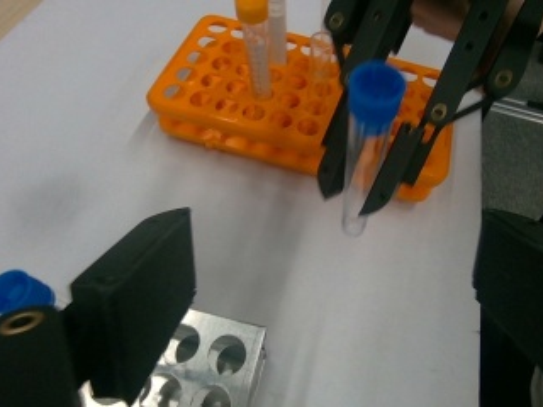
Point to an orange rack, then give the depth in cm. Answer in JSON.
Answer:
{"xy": [282, 114], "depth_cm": 29.3}

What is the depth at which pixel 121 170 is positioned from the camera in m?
0.323

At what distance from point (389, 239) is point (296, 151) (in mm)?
103

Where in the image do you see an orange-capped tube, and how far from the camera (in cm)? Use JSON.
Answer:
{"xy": [251, 41], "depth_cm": 24.8}

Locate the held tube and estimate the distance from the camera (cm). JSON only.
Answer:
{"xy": [362, 161], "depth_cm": 12.6}

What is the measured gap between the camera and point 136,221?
0.299 metres

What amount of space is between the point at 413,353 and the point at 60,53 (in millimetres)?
432

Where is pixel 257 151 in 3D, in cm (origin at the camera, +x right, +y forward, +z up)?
(-1.1, 30.8, 4.3)

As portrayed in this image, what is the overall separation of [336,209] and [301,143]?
0.212 ft

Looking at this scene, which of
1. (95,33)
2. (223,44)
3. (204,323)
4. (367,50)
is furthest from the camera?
(95,33)

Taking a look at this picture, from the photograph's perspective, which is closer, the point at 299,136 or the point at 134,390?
the point at 134,390

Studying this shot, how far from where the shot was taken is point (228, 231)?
29.4 cm

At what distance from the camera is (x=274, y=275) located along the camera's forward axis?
0.906ft

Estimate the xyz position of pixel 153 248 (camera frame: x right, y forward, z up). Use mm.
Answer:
(-24, 78, -9)

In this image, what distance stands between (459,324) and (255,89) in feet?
0.768

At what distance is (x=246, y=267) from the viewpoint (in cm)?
28.0

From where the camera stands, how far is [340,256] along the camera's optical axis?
28.3cm

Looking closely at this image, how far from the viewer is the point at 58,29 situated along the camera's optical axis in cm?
41.4

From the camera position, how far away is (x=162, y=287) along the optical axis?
0.082 m

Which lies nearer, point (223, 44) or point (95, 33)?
point (223, 44)
